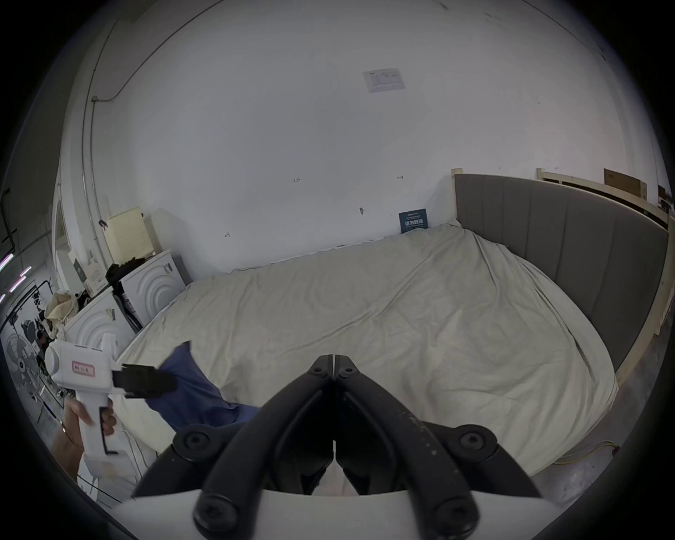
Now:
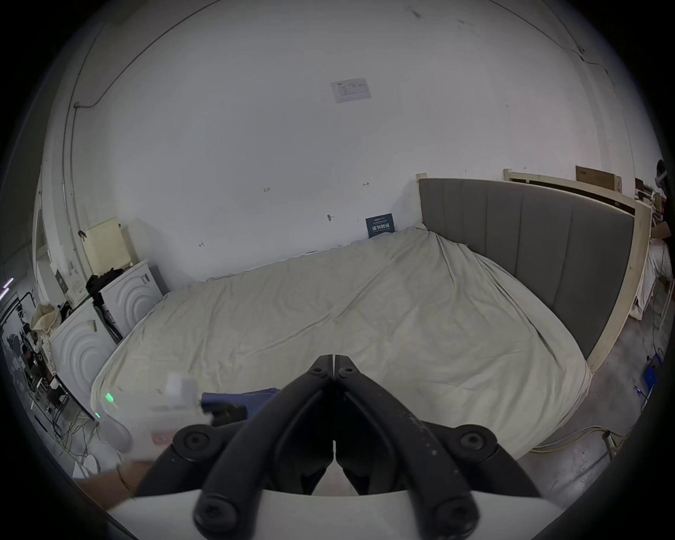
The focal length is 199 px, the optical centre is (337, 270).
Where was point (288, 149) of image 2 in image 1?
[319, 139]
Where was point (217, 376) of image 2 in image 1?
[243, 374]
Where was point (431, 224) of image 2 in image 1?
[466, 222]
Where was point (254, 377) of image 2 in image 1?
[285, 379]
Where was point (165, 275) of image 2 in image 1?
[189, 265]
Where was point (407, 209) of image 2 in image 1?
[441, 205]
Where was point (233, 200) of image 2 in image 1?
[261, 191]
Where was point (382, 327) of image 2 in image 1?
[424, 329]
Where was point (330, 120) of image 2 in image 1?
[363, 110]
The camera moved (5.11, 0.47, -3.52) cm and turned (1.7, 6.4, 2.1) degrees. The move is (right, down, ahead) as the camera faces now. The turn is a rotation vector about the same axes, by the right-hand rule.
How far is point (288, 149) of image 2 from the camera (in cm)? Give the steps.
In image 1: (319, 139)
Lens distortion: too large to triangulate
Depth by eye: about 104.5 cm
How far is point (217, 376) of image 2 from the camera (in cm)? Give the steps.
In image 1: (243, 374)
Lens distortion: too large to triangulate
Depth by eye: about 43.9 cm
